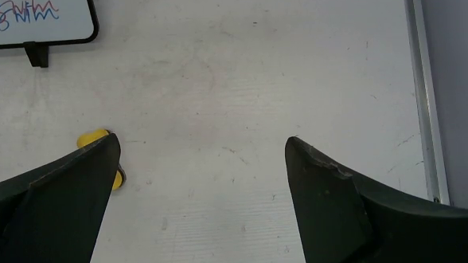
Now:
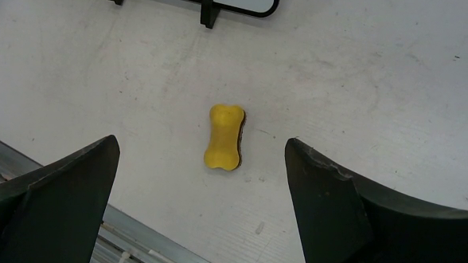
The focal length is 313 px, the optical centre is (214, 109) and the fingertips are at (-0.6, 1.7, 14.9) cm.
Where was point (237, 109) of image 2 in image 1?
[101, 132]
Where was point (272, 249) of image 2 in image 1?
[181, 235]
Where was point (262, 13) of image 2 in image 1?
[89, 38]
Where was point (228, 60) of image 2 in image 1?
[76, 90]
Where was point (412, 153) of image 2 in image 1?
[252, 108]
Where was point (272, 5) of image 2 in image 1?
[94, 27]
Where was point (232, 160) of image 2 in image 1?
[116, 178]
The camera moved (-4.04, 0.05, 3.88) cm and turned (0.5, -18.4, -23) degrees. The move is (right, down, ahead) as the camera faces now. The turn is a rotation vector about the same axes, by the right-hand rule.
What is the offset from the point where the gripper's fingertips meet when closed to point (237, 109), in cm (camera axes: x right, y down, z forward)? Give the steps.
Match in image 1: (101, 132)
Lens distortion: small
Without the rotation = (101, 132) rotated by (-0.5, 18.4, 23) degrees = (203, 109)
Parallax in x = 203 − 237 = -34 px
Pixels from centre = 203 − 214 = -11 px
Depth = (focal length × move right − pixels from centre × move ahead) / parallax = (313 × (-4.04) − (-11) × 3.88) / (-34) = (-1264.52 − (-42.68)) / (-34) = -1221.84 / (-34) = 35.9 cm
Right of the camera = (x − centre x) × depth / focal length = (237 − 214) × 35.9 / 313 = 2.6 cm
Down from the camera = (y − centre y) × depth / focal length = (109 − 109) × 35.9 / 313 = 0.0 cm
Offset = (right, down, depth) − fingertips = (2.6, 0.0, 35.9) − (-0.6, 1.7, 14.9) = (3.2, -1.7, 21.0) cm
Between the fingers? no
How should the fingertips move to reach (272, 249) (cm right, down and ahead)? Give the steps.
Match in image 1: (181, 235)
Lens distortion: small
Without the rotation = (181, 235) rotated by (-0.5, 18.4, 23) degrees = (232, 234)
Parallax in x = 232 − 272 = -40 px
Pixels from centre = 232 − 214 = 18 px
Depth = (focal length × move right − pixels from centre × move ahead) / parallax = (313 × (-4.04) − 18 × 3.88) / (-40) = (-1264.52 − 69.84) / (-40) = -1334.36 / (-40) = 33.4 cm
Right of the camera ≈ 6.2 cm
Down from the camera ≈ 15.1 cm
Offset = (right, down, depth) − fingertips = (6.2, 15.1, 33.4) − (-0.6, 1.7, 14.9) = (6.8, 13.4, 18.5) cm
Between the fingers? no
